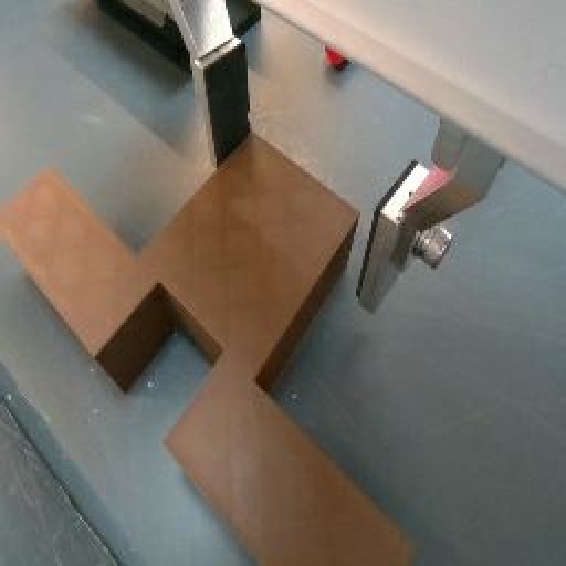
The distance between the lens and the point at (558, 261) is 17.3 cm.
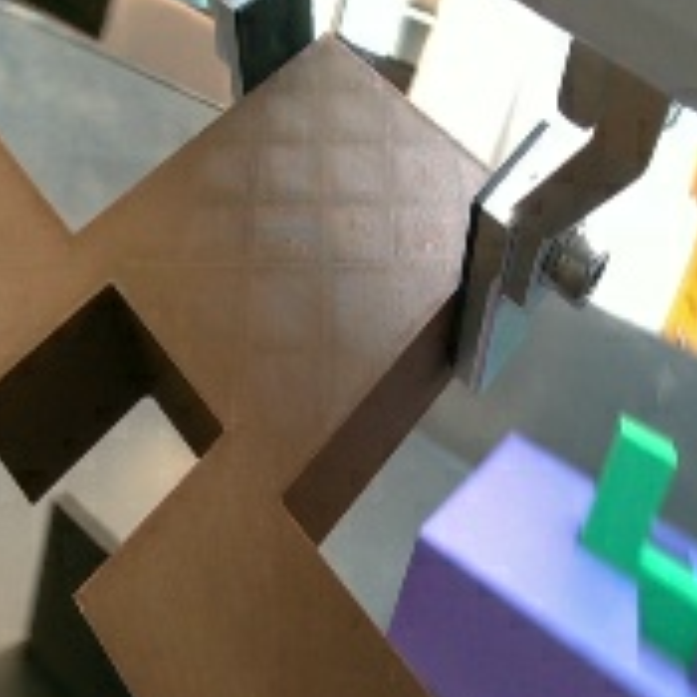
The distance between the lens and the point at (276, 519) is 10.0 cm.
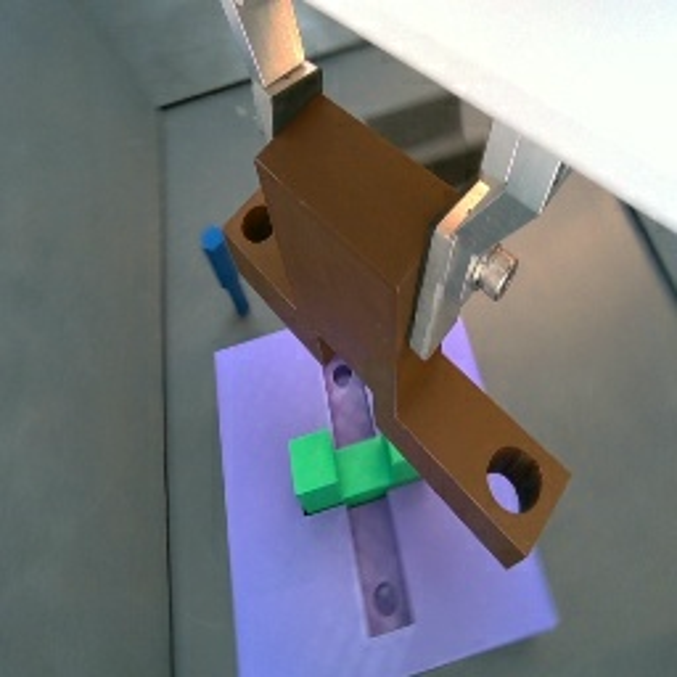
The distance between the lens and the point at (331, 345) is 20.2 cm.
